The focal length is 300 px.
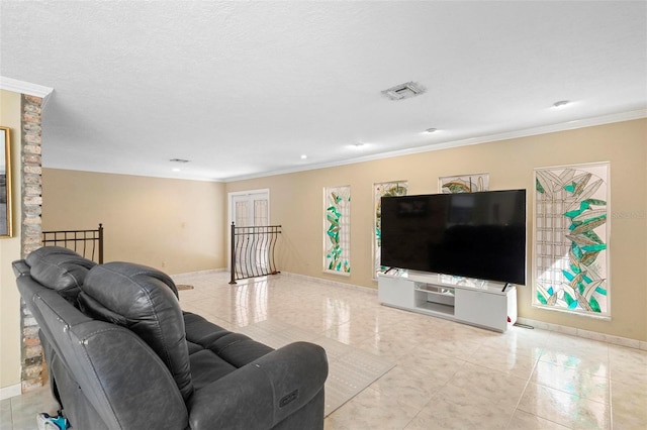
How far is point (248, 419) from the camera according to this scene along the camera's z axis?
3.87 ft

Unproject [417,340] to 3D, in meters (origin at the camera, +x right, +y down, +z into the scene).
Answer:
(1.00, 1.35, 3.24)

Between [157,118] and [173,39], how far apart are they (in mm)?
1674

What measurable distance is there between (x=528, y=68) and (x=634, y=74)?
852mm

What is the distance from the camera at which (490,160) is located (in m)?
3.96

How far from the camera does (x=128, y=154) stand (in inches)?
192

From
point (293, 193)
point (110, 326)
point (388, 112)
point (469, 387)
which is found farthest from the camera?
point (293, 193)

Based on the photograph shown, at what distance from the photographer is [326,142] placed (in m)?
4.28

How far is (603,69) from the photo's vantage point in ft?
7.12

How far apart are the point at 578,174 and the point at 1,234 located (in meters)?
5.40

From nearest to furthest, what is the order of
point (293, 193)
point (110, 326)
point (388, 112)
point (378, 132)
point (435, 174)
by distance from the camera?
point (110, 326) → point (388, 112) → point (378, 132) → point (435, 174) → point (293, 193)

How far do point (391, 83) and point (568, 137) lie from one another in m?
2.46

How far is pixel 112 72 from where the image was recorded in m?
2.19

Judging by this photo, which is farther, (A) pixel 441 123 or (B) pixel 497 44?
(A) pixel 441 123

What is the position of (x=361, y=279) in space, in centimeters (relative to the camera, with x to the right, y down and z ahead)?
(67, 114, 535)

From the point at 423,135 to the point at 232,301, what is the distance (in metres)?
3.75

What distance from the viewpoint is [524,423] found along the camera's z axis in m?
1.95

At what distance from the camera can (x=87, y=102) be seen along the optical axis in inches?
108

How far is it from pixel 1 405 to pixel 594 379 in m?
4.55

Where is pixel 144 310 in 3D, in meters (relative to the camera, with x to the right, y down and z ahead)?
(-0.62, 0.33, 1.05)

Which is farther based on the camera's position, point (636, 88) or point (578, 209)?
point (578, 209)

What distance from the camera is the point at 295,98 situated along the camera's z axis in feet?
8.83

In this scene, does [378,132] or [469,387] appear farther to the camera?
[378,132]
